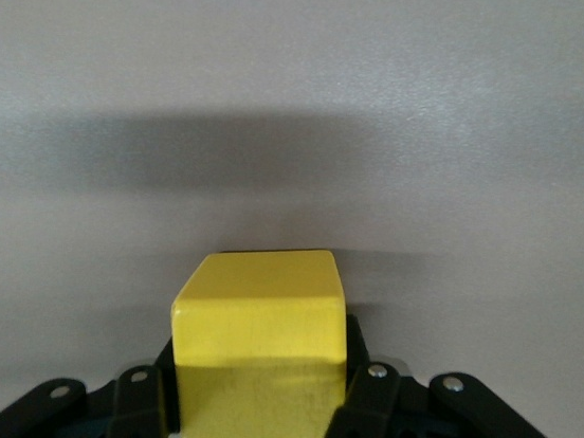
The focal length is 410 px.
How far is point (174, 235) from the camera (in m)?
0.160
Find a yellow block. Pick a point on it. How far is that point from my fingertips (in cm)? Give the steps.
Where the fingertips would meet: at (269, 334), depth ~ 16.4 cm
Yellow block: at (259, 316), depth ~ 11.5 cm
Ahead = object depth - fingertip depth = 11.5 - 16.4 = -4.9 cm
Right of the fingertips ~ 0.0 cm
Down from the fingertips ~ -2.3 cm
Distance = sqrt(ahead**2 + right**2 + down**2) = sqrt((-4.9)**2 + 0.0**2 + (-2.3)**2) = 5.4 cm
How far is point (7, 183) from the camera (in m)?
0.160
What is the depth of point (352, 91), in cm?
15.2
